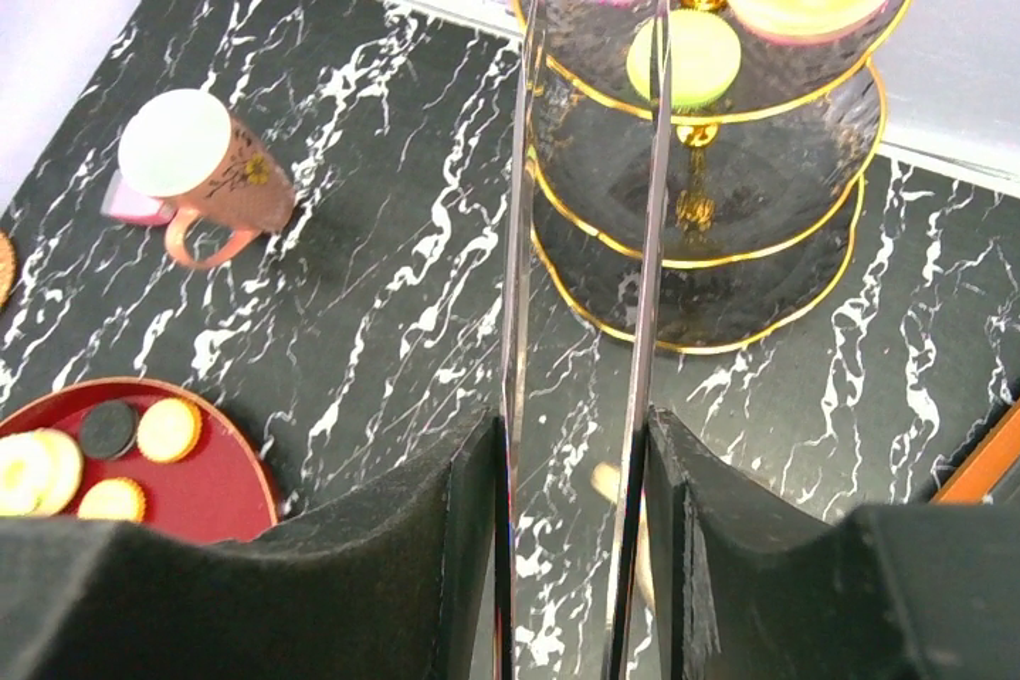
If the robot was trying to centre the pink-sided mug, did its aim overshoot to the left?
A) no
B) yes
A
Cutting the print down the middle and keeping only the left piece, would you still have most of the pink-sided mug?
A) yes
B) no
A
